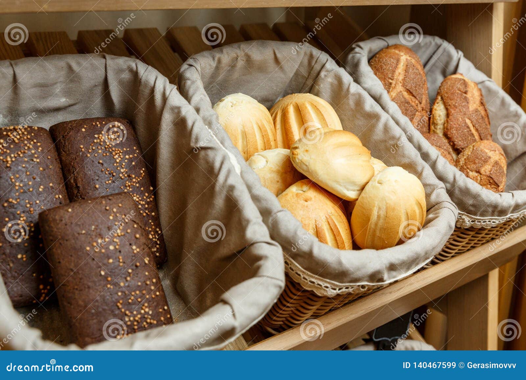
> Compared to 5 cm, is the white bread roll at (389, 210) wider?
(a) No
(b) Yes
b
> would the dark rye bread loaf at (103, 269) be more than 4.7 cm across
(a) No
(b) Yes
b
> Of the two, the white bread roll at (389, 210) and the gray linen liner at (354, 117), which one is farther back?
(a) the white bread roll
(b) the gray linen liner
b
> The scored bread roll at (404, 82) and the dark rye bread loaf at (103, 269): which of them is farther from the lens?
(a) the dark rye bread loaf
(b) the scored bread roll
b
